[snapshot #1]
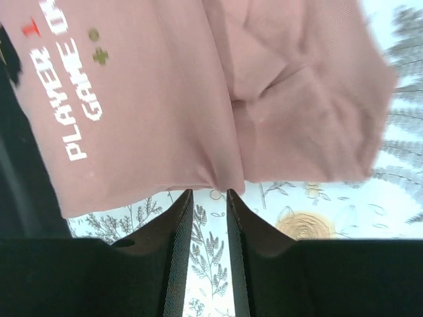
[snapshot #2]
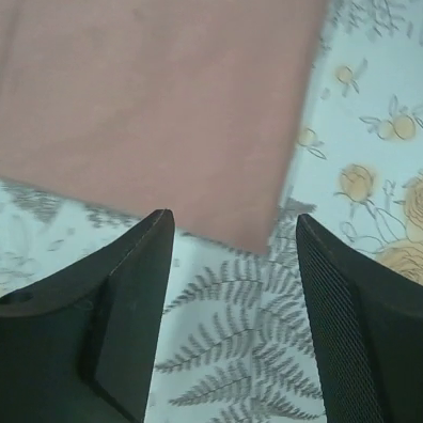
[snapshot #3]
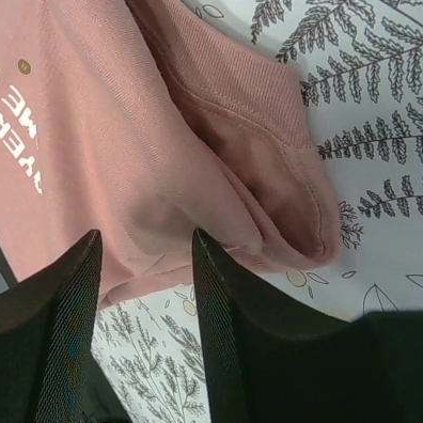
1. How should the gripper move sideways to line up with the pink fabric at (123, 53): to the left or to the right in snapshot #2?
left
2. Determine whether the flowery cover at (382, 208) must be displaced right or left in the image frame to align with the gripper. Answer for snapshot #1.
left
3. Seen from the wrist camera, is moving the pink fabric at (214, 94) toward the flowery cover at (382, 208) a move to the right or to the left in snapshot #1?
right
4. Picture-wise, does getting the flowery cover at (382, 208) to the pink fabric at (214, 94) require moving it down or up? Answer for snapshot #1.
up
